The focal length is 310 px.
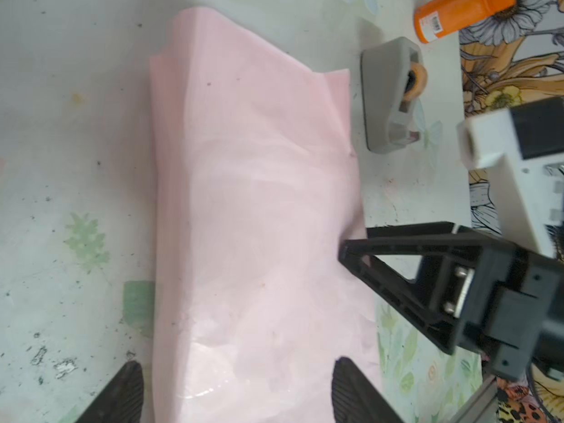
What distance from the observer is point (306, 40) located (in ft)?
1.067

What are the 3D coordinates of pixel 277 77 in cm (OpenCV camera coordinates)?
(-0.4, -7.7, 18.7)

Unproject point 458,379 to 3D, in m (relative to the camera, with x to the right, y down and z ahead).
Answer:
(0.283, 0.256, 0.555)

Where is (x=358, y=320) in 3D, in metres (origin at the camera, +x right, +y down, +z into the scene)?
(0.052, 0.072, 0.228)

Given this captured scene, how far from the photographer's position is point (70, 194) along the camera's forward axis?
6.66 inches

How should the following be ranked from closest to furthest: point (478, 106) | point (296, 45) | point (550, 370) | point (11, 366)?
point (11, 366), point (550, 370), point (296, 45), point (478, 106)

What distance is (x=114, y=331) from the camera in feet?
0.605

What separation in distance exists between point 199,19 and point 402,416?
47.8 cm

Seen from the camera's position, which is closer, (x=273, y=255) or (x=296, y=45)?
(x=273, y=255)

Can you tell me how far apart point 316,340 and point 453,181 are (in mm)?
482

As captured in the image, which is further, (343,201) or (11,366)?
(343,201)

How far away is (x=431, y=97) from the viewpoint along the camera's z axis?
0.530 metres

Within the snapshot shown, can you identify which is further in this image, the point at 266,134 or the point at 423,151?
the point at 423,151

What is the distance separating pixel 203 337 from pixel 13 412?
113 millimetres

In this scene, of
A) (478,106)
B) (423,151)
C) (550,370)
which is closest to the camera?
(550,370)

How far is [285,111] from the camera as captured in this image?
0.189 meters

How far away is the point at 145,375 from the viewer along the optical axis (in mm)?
198

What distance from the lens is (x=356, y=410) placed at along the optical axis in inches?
3.25

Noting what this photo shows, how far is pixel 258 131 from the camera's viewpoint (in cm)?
17.4

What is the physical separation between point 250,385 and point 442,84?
57.3cm

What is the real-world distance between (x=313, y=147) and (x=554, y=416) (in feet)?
2.395

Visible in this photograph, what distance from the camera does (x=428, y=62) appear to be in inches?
20.83

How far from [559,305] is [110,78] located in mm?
296
